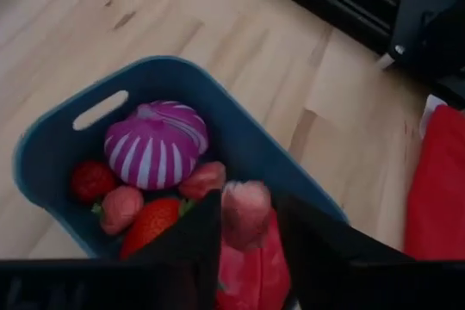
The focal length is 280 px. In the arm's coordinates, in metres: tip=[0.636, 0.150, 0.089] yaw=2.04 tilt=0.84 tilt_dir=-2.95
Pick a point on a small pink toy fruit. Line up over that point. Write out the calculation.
Small pink toy fruit: at (246, 209)
Going straight down, the gripper lands at: (249, 206)
Offset right in the image ≈ -0.004 m
Offset up in the image ≈ -0.004 m
Image right, in the arm's axes = (cos(yaw), sin(yaw)) = (cos(2.04), sin(2.04)) = (-0.452, 0.892)
Image up, in the arm's axes = (-sin(yaw), cos(yaw)) = (-0.892, -0.452)
Move = offset right × image right + offset up × image up = -0.004 × (-0.452, 0.892) + (-0.004) × (-0.892, -0.452) = (0.005, -0.002) m
New position = tip + move = (0.636, 0.150) + (0.005, -0.002) = (0.641, 0.148) m
Distance to move = √(0.005² + (-0.002)²) = 0.005 m
Lined up to begin with (within 0.02 m)? 0.005 < 0.02, so yes
